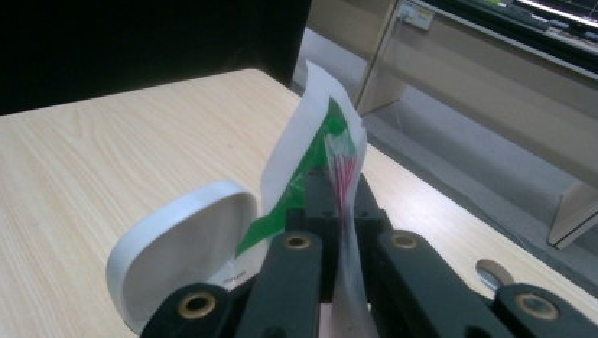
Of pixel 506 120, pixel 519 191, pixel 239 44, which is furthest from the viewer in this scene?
pixel 519 191

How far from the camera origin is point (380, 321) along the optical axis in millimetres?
71

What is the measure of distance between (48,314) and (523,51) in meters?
1.668

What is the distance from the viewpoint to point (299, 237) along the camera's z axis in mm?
72

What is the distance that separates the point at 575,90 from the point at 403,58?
2.436 feet

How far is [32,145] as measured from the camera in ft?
1.211

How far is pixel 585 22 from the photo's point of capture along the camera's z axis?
4.710ft

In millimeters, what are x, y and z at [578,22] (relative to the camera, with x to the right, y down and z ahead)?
(1303, -684, 1446)

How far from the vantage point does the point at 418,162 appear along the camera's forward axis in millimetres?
1768

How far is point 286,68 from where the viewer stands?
1.472 metres

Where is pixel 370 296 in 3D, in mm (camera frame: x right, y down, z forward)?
(18, 31, 77)

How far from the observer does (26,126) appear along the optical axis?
0.389 m

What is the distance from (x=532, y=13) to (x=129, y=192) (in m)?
1.929

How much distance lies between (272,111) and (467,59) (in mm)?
1305

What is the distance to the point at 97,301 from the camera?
0.857 feet

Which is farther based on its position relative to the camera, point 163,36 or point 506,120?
point 506,120

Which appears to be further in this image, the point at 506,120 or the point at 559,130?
the point at 506,120

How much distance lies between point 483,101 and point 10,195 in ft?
5.591

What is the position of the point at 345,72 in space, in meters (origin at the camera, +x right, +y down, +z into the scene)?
(0.352, -0.720, 2.348)

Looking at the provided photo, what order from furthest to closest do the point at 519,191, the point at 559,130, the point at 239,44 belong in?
1. the point at 519,191
2. the point at 559,130
3. the point at 239,44

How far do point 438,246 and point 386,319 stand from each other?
36.8 centimetres

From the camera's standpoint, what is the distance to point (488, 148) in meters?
2.100

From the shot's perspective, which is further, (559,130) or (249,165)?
(559,130)
